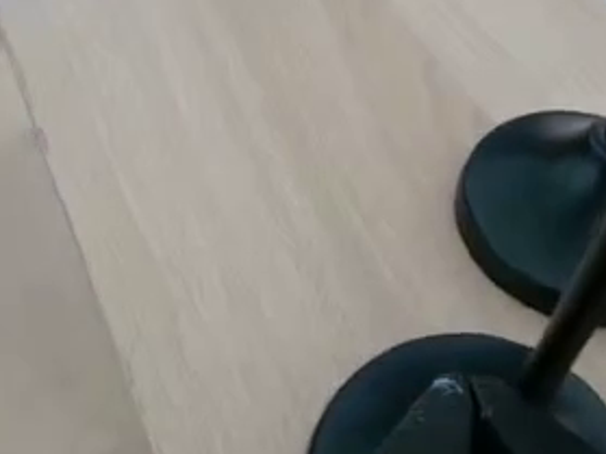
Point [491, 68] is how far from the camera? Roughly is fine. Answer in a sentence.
It's 22cm away.
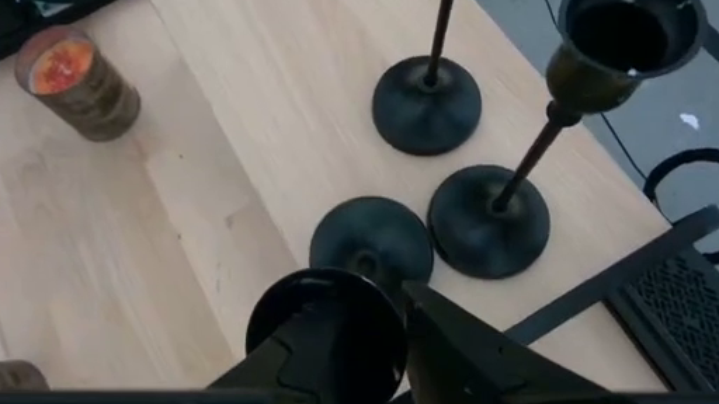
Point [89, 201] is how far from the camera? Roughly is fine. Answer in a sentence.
It's 44cm away.
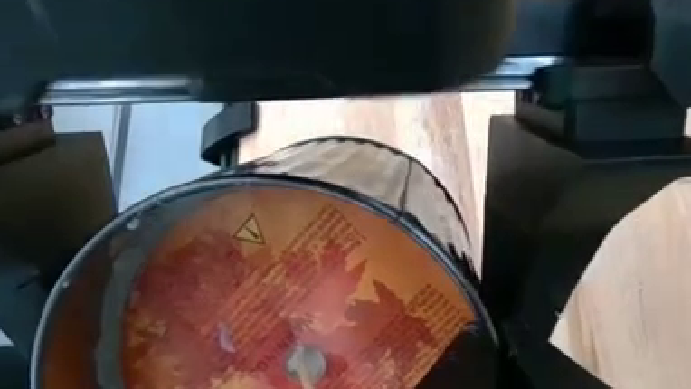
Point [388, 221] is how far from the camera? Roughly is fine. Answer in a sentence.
It's 10cm away.
